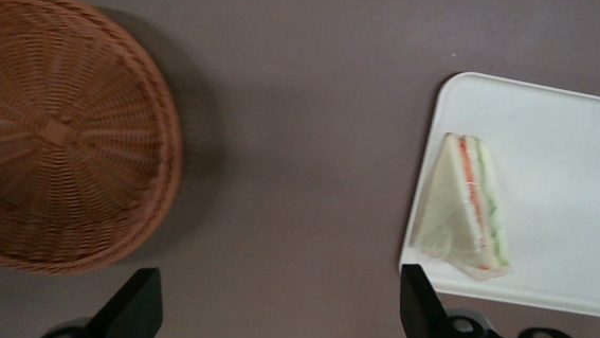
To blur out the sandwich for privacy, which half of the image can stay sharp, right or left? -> Left
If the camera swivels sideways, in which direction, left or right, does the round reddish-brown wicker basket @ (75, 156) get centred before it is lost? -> Left
